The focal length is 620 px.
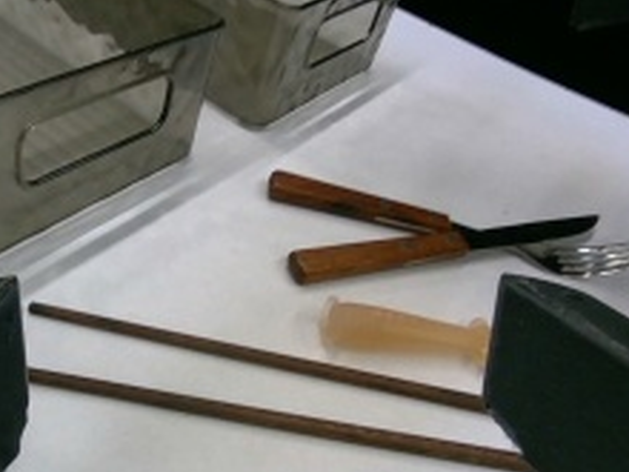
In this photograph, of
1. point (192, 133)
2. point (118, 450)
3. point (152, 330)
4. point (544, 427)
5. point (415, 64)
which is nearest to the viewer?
point (544, 427)

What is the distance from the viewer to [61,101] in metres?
0.222

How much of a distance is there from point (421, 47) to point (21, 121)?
0.395 m

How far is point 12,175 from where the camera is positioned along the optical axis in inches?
8.75

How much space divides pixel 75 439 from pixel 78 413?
1.0 cm

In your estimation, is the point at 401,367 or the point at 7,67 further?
the point at 7,67

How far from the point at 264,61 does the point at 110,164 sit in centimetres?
11.6

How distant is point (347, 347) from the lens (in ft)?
0.881

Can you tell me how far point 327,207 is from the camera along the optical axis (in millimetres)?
329

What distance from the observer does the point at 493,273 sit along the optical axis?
1.118ft

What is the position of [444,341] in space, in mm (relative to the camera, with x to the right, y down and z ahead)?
(54, 46, 276)

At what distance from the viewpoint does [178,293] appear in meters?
0.260

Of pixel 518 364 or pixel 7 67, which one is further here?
pixel 7 67

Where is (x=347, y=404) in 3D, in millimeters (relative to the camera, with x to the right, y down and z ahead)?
(12, 66, 246)

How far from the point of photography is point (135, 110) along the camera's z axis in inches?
13.52

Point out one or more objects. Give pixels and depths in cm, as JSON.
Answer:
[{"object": "dark knife blade", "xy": [527, 227], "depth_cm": 36.0}, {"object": "fork tines", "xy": [587, 258], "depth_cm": 37.2}]

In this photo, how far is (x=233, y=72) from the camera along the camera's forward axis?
358 millimetres

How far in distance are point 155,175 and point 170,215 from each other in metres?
0.030
